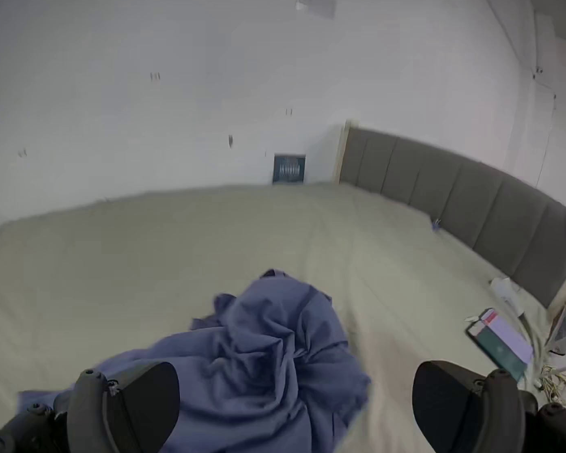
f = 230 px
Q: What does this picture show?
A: A crumpled blue cloth lies on a bed with a pale cover, with a grey padded headboard to the right and two dark gripper fingers at the bottom of the view.
Q: Say whether the spot at pixel column 152, row 270 sits closer to the lens than the spot at pixel column 392, row 430 does. Return a boolean.
A: false
Q: Which is the more distant of the crumpled blue shirt near column 255, row 380 and the spot at pixel column 385, row 321?
A: I think the spot at pixel column 385, row 321.
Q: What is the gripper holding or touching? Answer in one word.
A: Nothing
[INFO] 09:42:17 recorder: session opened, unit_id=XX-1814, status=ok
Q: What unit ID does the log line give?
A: The unit ID is XX-1814.
Q: I'd like the distance from the camera to the spot at pixel column 145, row 306. A rough figure will do.
A: Maybe 32cm.
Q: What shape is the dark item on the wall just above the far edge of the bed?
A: It is roughly square.
